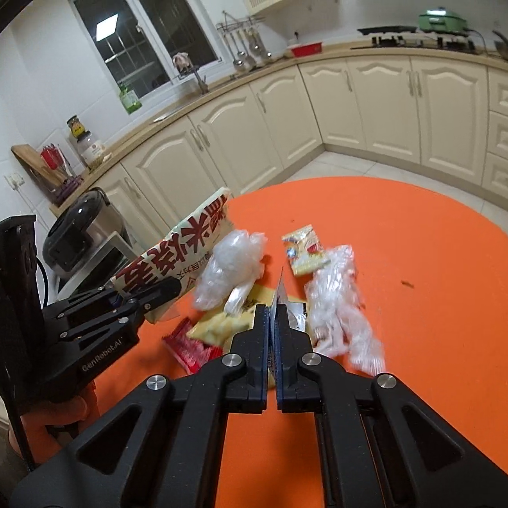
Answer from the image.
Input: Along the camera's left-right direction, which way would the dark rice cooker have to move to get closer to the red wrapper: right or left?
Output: right
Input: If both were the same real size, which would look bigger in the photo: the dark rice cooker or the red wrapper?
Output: the red wrapper
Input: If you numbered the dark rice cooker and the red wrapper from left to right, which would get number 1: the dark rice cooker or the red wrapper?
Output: the dark rice cooker
